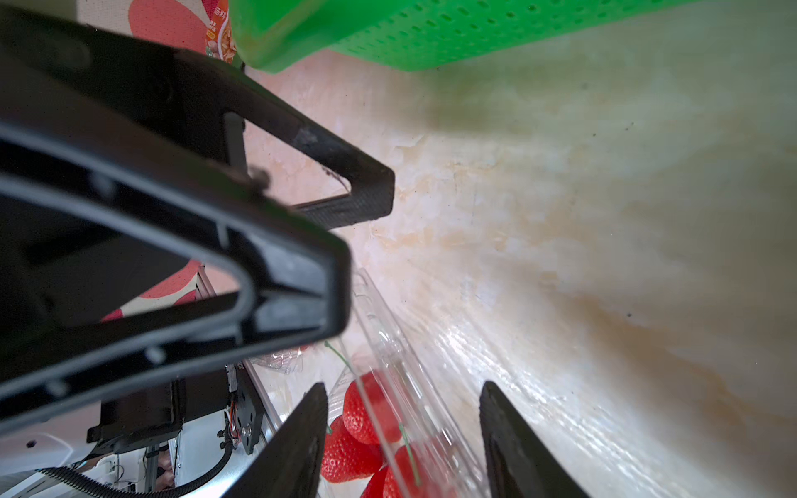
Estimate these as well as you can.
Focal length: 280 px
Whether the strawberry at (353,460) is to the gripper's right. No
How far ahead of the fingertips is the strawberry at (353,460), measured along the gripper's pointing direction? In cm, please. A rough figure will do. 4
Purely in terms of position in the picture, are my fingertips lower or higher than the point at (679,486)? Higher
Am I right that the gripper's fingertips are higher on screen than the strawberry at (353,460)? Yes
